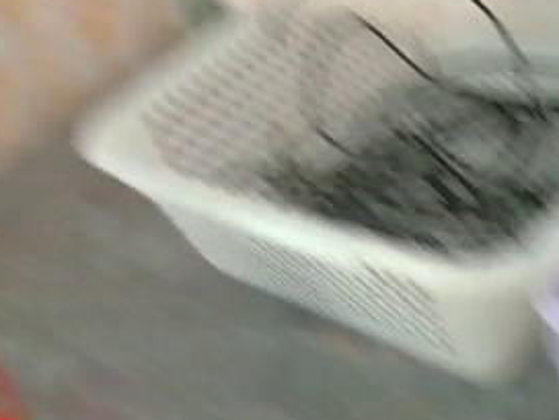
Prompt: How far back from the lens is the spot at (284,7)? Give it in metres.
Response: 0.507 m

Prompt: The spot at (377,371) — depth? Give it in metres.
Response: 0.388 m

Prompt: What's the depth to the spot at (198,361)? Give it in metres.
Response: 0.422 m

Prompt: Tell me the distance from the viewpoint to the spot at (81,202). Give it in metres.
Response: 0.578 m

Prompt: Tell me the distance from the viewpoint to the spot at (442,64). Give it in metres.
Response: 0.586 m

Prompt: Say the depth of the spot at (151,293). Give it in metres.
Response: 0.476 m

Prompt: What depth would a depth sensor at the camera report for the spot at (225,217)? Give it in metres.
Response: 0.338 m

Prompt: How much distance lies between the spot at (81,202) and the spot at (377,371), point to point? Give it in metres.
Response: 0.282 m

